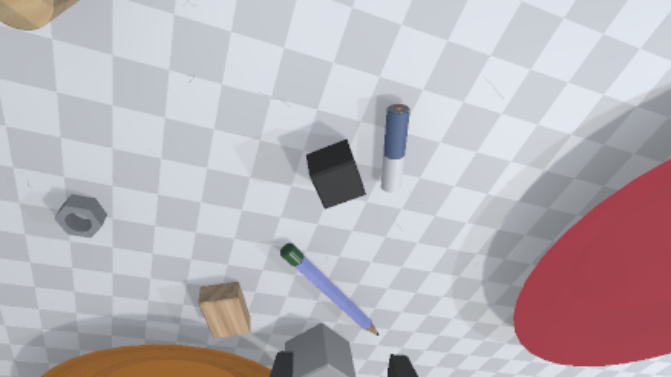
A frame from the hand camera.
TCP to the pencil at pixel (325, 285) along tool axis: 6 in
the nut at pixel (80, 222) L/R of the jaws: left
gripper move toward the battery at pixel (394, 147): 1 in to the right / 1 in up / 5 in forward
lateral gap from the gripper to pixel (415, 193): 2 in to the right
